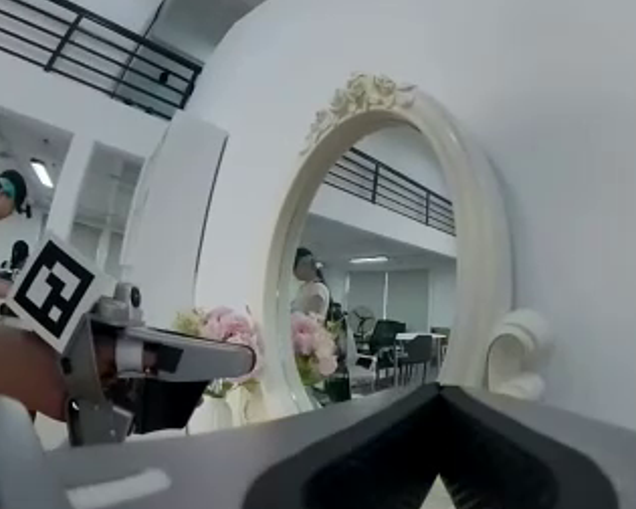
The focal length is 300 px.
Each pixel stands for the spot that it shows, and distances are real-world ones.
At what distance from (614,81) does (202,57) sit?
577.2 centimetres

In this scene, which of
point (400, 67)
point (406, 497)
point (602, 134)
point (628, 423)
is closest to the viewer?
point (406, 497)

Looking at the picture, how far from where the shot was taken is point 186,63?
465.4cm

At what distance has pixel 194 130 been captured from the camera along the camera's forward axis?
150.6cm

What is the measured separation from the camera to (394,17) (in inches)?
22.78

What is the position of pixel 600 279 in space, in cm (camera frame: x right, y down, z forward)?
(27.0, 3.0, 21.4)

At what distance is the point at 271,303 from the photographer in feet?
2.264

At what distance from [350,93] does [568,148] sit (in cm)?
39.8

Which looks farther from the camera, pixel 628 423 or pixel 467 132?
pixel 467 132

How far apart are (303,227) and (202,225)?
0.892 m

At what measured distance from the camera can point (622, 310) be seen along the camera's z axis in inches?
7.58

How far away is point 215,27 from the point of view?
14.020 ft

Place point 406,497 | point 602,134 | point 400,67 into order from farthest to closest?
point 400,67, point 602,134, point 406,497

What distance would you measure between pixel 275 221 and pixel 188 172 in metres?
0.976

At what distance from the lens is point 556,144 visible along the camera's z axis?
0.873ft

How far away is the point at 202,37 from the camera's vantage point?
437.8cm

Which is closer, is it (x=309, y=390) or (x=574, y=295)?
(x=574, y=295)

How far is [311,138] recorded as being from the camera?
24.79 inches

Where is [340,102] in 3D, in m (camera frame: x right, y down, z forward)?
(0.028, -0.286, 0.555)

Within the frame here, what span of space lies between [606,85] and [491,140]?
164 millimetres

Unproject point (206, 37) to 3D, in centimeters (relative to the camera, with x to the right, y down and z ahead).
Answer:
(-195.0, -324.2, 439.2)

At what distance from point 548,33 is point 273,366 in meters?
0.752

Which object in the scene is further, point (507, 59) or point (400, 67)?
point (400, 67)
